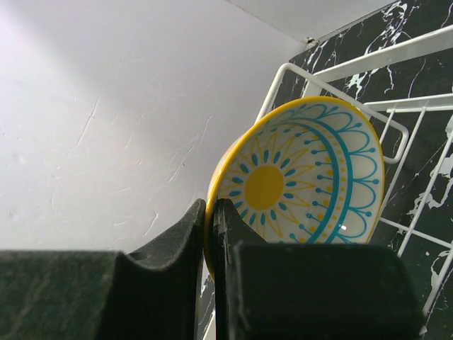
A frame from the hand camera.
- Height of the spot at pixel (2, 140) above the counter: 45 centimetres
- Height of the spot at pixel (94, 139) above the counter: 30 centimetres
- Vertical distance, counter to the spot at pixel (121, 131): 26 centimetres
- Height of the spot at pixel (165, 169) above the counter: 16 centimetres
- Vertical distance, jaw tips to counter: 17 centimetres
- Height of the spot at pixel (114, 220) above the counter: 22 centimetres
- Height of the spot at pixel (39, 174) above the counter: 37 centimetres
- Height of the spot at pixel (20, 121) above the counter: 43 centimetres
